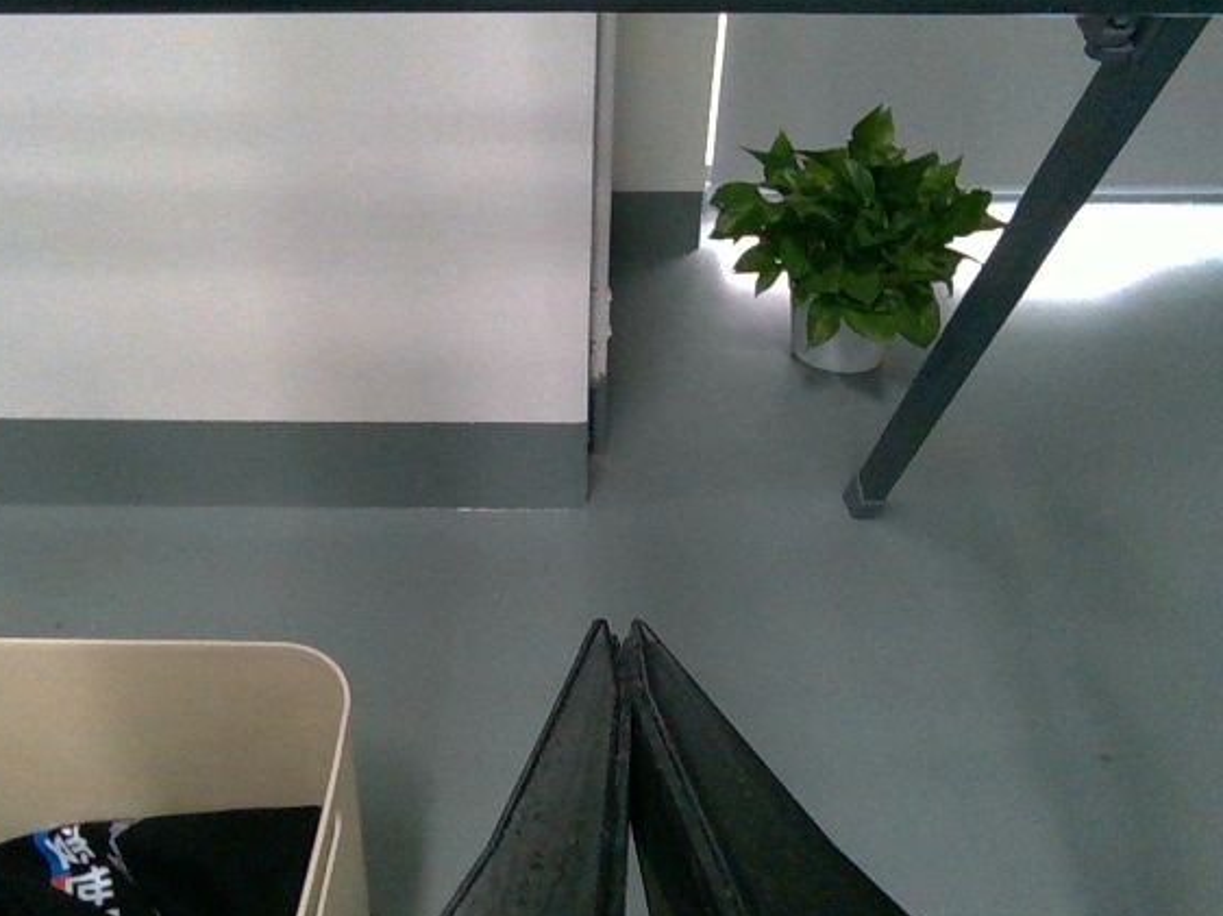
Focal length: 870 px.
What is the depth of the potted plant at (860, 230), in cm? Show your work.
Physical size: about 28.4 cm
Edge pixels: (788, 281), (958, 163)
Size in pixels = sqrt((958 - 788)^2 + (281 - 163)^2) = 207 px
Depth = focal length * physical size / size in pixels = 870 * 28.4 / 207 = 119.4 cm
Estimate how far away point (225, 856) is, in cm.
54.9
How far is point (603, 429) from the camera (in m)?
1.187
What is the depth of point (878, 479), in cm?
97.5
